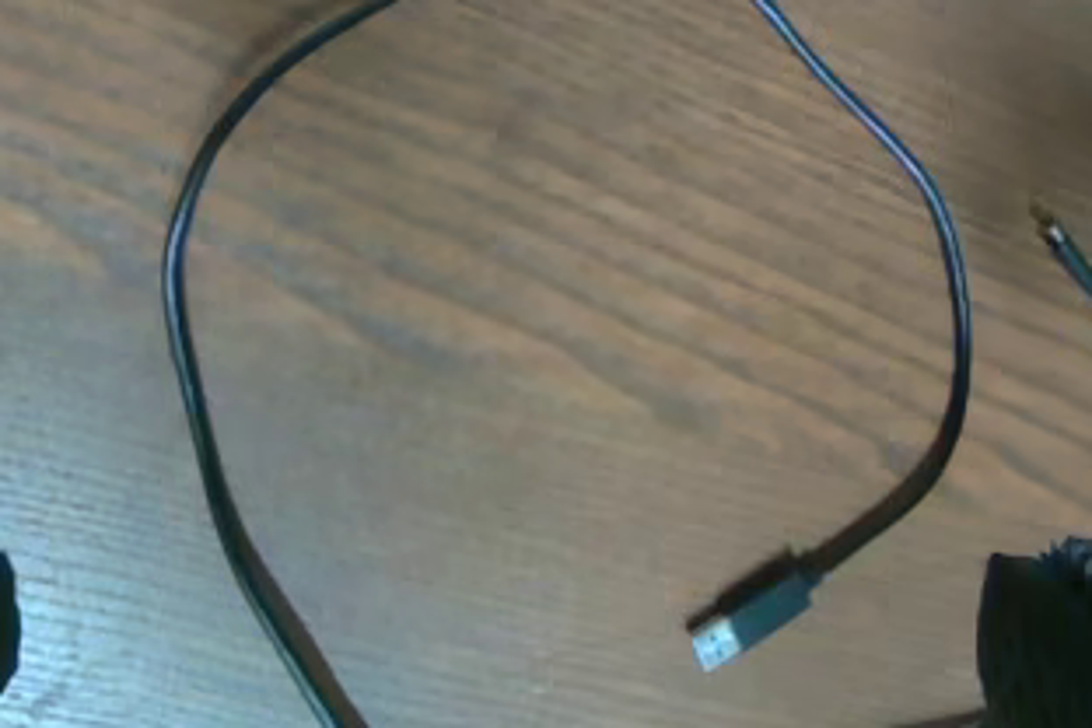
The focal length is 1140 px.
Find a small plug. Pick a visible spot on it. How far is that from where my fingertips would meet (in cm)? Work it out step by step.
Where the fingertips would meet: pixel (494, 607), depth: about 9.5 cm
Small plug: pixel (764, 600), depth: about 34.7 cm
Forward = object depth - fingertip depth = 34.7 - 9.5 = 25.2 cm
Right of the fingertips: about 8.0 cm
Down from the fingertips: about 8.7 cm
Total distance = sqrt(forward^2 + right^2 + down^2) = sqrt(25.2^2 + 8.0^2 + 8.7^2) = 27.8 cm
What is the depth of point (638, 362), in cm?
34.2
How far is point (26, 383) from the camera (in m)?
0.295
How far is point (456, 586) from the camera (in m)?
0.324
